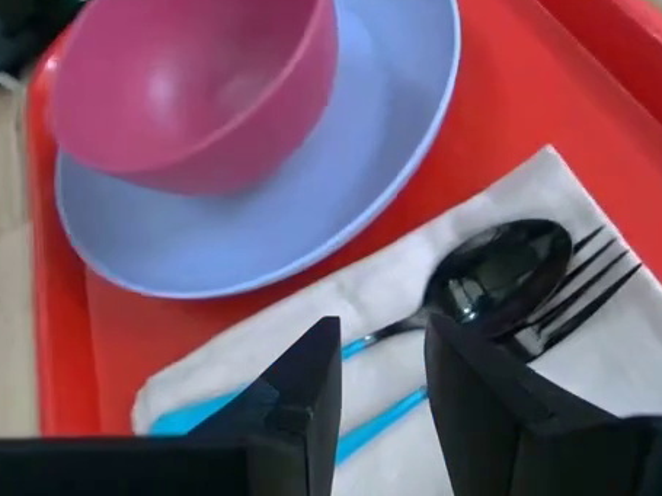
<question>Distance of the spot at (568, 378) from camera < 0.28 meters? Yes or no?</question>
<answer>yes</answer>
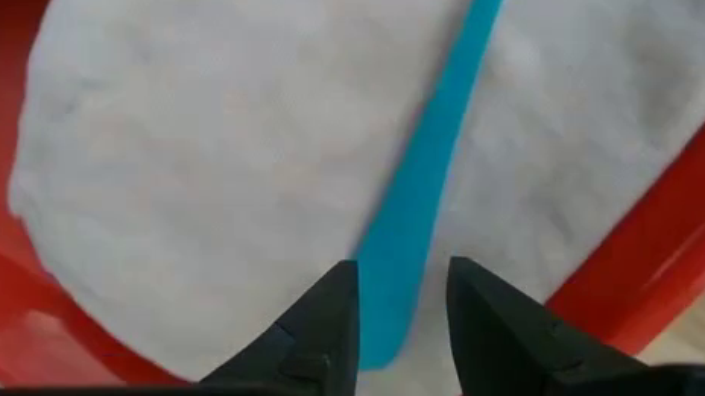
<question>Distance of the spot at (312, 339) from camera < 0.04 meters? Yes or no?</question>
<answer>no</answer>
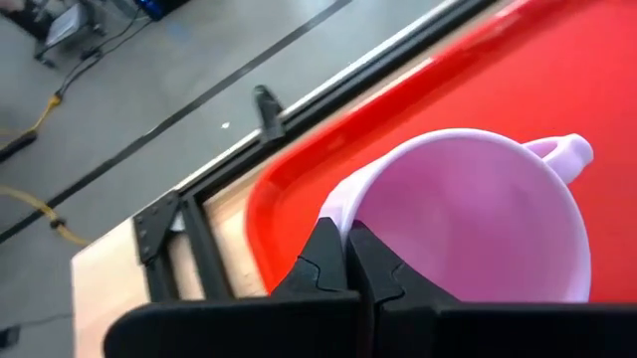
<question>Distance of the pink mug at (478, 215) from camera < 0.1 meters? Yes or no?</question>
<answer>no</answer>
